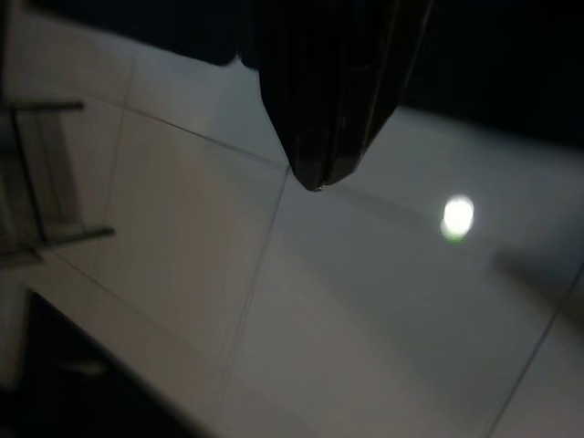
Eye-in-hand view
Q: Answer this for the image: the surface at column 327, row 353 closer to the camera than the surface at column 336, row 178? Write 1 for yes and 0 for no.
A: 0
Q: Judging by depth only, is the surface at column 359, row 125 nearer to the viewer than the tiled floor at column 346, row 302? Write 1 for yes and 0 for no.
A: 1
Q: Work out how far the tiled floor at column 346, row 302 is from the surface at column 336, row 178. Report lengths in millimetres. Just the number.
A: 780
